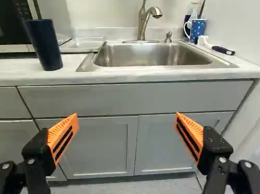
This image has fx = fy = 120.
Of the blue mug at (198, 31) and the plain dark navy cup at (45, 47), the more remote from the camera is the blue mug.
End to end, the plain dark navy cup at (45, 47) spans about 16.9 centimetres.
